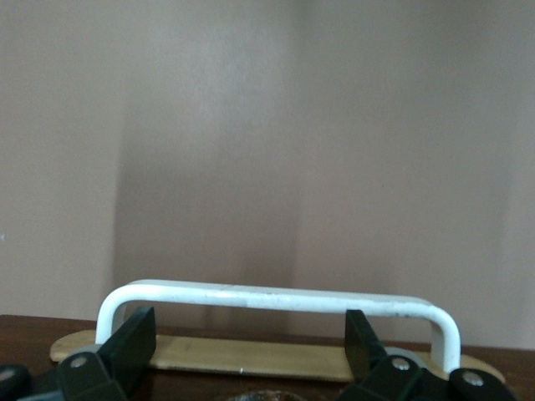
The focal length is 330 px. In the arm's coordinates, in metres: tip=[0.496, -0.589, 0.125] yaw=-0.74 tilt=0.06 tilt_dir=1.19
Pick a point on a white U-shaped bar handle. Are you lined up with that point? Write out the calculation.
White U-shaped bar handle: pixel (277, 296)
Spot straight below the gripper: (262, 266)
Error right in the image ~ 0.014 m
Error up in the image ~ 0.021 m (measured in the arm's xy plane; from this camera angle, the point appears below the landing spot)
Image right, in the arm's axes = (cos(yaw), sin(yaw)) = (cos(-0.74), sin(-0.74)) = (0.738, -0.674)
Image up, in the arm's axes = (-sin(yaw), cos(yaw)) = (0.674, 0.738)
Move = error right * image right + error up * image up = 0.014 * (0.738, -0.674) + 0.021 * (0.674, 0.738) = (0.024, 0.006) m
Goal = tip + move = (0.496, -0.589) + (0.024, 0.006) = (0.520, -0.583) m
Length of the move = sqrt(0.024**2 + 0.006**2) = 0.025 m
Lined up (within 0.02 m)? 0.025 >= 0.02, so no
